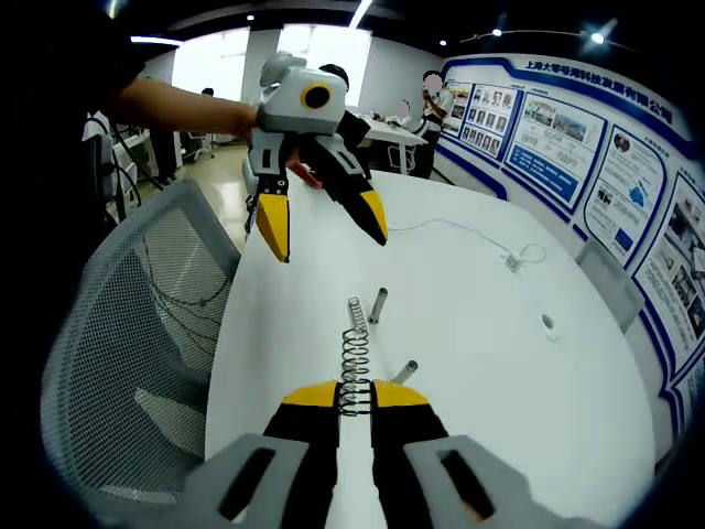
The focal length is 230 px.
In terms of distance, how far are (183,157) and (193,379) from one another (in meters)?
4.166

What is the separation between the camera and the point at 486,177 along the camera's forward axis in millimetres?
2625

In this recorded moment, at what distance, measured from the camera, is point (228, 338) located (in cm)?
25.0

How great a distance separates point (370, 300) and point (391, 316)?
40 mm

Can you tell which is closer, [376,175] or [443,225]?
[443,225]

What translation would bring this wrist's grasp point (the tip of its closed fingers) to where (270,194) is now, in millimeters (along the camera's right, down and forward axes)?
(-66, -119, 28)

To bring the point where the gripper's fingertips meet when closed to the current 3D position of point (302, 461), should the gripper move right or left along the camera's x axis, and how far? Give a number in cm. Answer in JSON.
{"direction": "left", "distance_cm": 1.9}

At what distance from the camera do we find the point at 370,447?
18.9 cm

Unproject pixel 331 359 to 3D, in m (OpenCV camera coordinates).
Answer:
(-0.030, 0.102, 0.260)

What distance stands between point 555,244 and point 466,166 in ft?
9.359

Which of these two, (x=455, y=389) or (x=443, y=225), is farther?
(x=443, y=225)

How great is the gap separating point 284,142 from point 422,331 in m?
0.289

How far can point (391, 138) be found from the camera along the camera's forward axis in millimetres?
1937

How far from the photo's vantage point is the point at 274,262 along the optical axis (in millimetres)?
362

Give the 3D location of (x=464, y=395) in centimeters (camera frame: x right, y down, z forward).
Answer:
(13.8, 15.6, 24.5)

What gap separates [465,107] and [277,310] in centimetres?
414.4

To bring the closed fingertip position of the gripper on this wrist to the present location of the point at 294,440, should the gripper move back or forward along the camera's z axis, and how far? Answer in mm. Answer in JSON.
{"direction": "back", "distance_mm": 68}

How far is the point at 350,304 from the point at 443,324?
143mm

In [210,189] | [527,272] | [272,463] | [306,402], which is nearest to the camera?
[272,463]

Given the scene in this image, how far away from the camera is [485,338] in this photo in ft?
1.045

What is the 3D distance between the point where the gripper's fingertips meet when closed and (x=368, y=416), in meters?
0.129

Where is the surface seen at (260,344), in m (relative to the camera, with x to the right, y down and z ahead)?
(-0.116, 0.086, 0.255)

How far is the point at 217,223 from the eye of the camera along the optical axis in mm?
319

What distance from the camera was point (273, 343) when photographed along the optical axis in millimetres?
261

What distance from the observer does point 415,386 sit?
25.0cm

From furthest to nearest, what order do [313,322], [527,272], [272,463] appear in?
1. [527,272]
2. [313,322]
3. [272,463]

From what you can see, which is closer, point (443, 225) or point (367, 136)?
point (443, 225)
